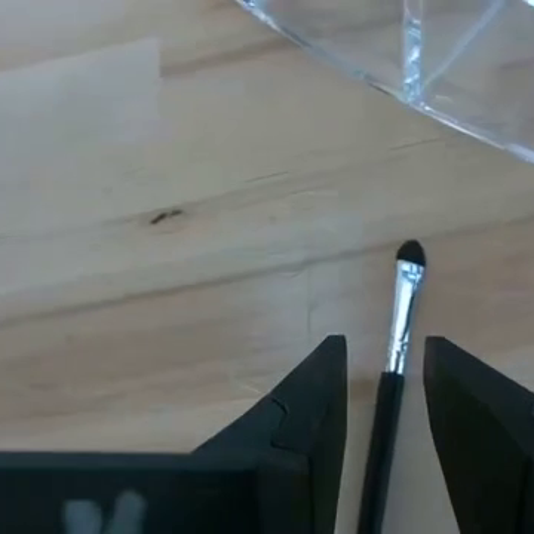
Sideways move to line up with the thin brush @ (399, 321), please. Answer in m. 0.005 right
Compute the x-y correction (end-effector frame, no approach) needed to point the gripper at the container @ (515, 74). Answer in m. 0.042 right, 0.060 up
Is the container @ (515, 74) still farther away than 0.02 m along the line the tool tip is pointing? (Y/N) Y
